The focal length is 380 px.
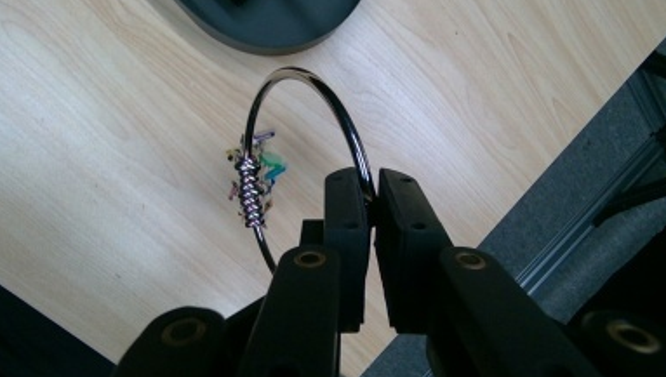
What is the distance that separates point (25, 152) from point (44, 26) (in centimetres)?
8.6

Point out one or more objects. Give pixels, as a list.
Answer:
- key ring (305, 84)

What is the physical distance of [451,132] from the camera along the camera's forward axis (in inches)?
13.18

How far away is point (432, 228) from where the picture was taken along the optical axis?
0.078 metres

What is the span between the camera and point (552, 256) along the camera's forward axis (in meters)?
1.198

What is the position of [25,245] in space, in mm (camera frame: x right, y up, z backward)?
(-219, -41, -269)

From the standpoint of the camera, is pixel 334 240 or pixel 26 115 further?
pixel 26 115

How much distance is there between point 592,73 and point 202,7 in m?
0.358

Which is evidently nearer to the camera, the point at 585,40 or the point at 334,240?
the point at 334,240

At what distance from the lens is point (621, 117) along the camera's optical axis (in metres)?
1.185

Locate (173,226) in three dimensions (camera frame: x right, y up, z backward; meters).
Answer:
(-0.122, -0.029, -0.290)

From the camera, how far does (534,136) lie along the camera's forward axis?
0.356 meters

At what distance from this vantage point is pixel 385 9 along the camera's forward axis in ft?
1.009

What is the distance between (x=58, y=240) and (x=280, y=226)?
16.0cm

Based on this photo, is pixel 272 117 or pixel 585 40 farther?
pixel 585 40

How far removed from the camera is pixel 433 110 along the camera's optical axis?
1.077ft

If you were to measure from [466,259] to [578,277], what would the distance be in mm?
1425

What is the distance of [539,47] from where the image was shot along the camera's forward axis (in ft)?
1.132
